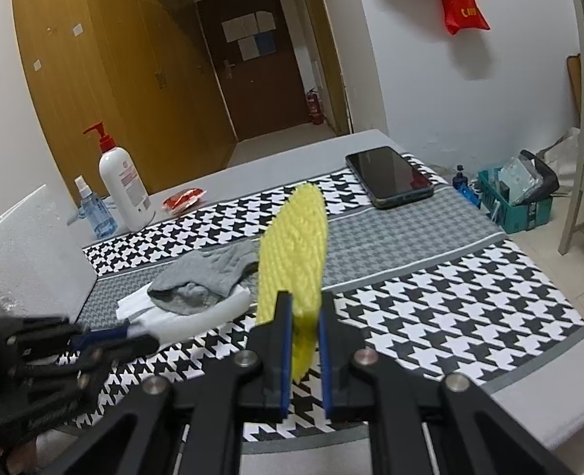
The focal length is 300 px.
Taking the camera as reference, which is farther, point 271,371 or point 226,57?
point 226,57

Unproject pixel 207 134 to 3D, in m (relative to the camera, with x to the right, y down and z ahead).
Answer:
(-0.825, -0.981, 2.689)

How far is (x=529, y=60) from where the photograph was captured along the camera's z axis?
101.6 centimetres

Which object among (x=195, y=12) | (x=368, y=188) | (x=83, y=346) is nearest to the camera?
(x=83, y=346)

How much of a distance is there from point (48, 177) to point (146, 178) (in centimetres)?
66.2

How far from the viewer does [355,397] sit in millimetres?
68

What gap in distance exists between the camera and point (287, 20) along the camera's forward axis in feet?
9.871

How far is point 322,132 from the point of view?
10.542 feet

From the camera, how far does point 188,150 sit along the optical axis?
217.6cm

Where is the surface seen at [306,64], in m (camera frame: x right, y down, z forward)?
(0.167, -2.198, 3.357)

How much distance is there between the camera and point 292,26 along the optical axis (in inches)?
120.57

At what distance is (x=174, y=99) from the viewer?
2026 millimetres

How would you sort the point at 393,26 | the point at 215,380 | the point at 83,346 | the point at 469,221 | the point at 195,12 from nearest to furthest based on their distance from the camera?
1. the point at 215,380
2. the point at 83,346
3. the point at 469,221
4. the point at 393,26
5. the point at 195,12

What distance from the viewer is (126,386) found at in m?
0.212

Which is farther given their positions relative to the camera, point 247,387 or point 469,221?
point 469,221

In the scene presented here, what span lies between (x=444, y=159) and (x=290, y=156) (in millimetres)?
1150

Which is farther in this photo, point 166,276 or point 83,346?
point 166,276

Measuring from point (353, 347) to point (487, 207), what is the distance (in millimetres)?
1615

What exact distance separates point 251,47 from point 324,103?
1260mm

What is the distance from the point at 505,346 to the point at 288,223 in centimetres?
16.9

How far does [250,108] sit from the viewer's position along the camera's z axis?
3.647 meters

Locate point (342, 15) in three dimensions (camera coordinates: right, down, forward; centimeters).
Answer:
(27.0, -122.8, 131.0)

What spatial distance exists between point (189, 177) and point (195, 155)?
290mm
